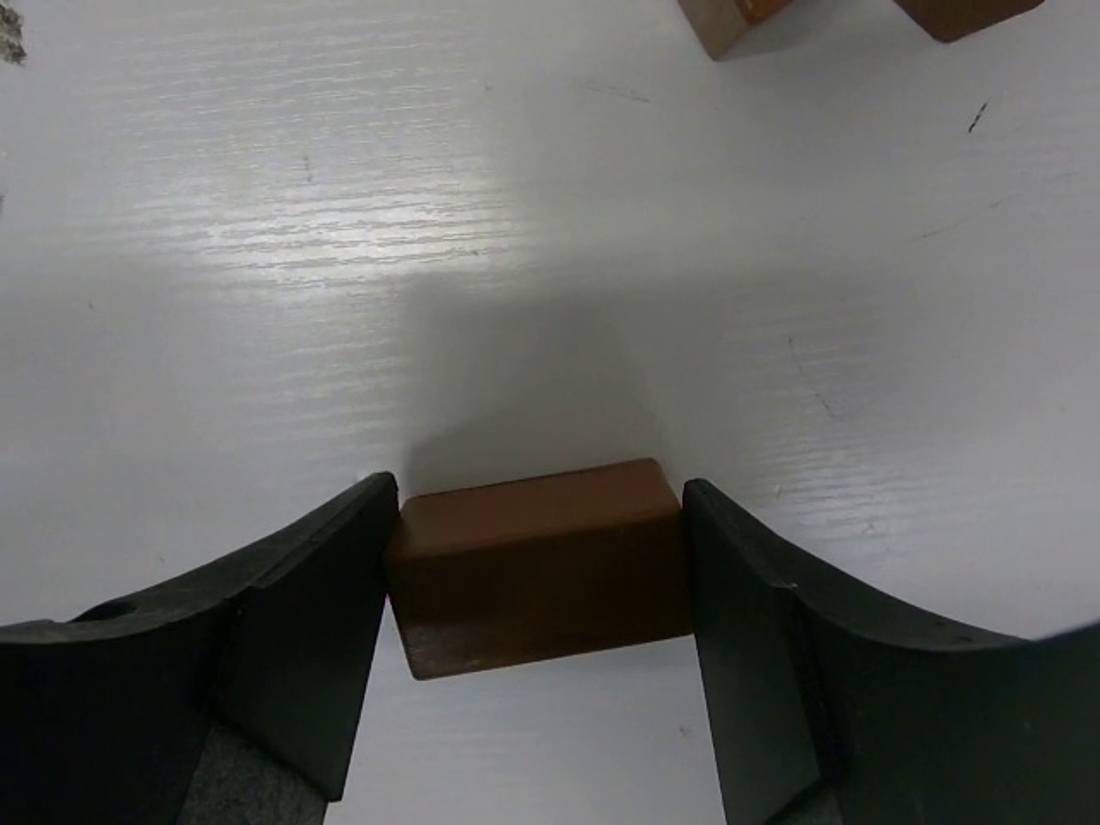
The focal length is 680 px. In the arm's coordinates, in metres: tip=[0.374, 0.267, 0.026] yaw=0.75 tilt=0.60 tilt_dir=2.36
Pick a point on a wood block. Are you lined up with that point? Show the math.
Wood block: pixel (556, 566)
Going straight down, the gripper lands at: (538, 494)
Error right in the image ≈ 0.005 m
Error up in the image ≈ -0.006 m
Image right, in the arm's axes = (cos(yaw), sin(yaw)) = (cos(0.75), sin(0.75)) = (0.732, 0.682)
Image up, in the arm's axes = (-sin(yaw), cos(yaw)) = (-0.682, 0.732)
Move = error right * image right + error up * image up = 0.005 * (0.732, 0.682) + (-0.006) * (-0.682, 0.732) = (0.008, -0.001) m
New position = tip + move = (0.374, 0.267) + (0.008, -0.001) = (0.382, 0.266) m
Length of the move = sqrt(0.008^2 + (-0.001)^2) = 0.008 m
Lined up (within 0.02 m)? 0.008 < 0.02, so yes
